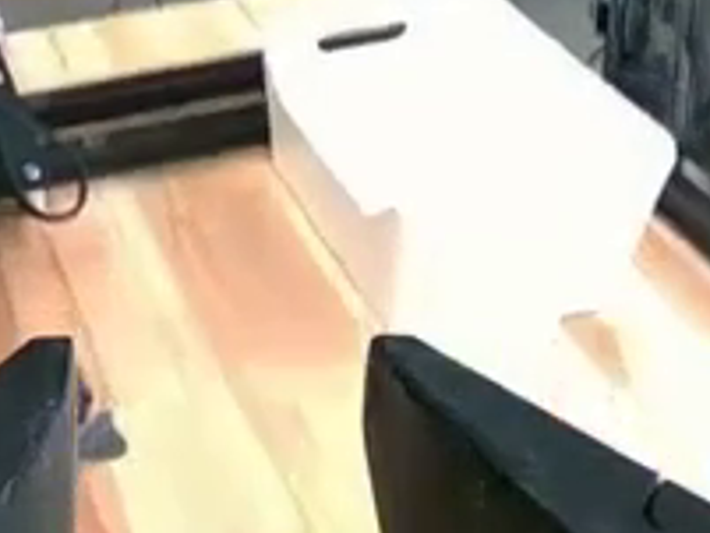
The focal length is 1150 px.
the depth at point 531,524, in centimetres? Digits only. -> 7.7
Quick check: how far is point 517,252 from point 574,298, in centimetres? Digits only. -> 5.1
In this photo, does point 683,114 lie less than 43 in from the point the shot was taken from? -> no
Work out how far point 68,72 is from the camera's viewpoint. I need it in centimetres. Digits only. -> 70.5
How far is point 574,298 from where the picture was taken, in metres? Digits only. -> 0.565
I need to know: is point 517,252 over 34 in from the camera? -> no
